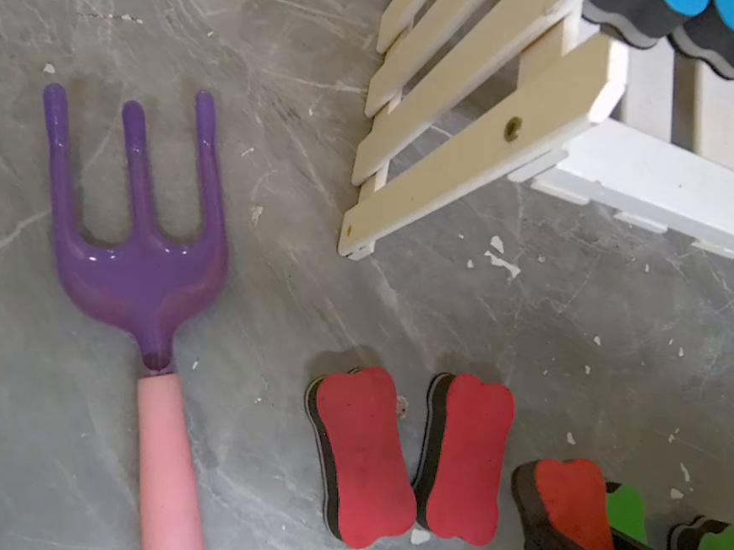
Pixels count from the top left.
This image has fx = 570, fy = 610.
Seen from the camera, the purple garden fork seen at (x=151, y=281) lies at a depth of 24.3 centimeters.
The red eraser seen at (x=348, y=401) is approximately 3.7 centimeters in width.
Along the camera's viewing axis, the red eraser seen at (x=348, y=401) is 25.4 centimeters out.
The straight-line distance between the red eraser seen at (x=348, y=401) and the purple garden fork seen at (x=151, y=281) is 9.9 centimeters.
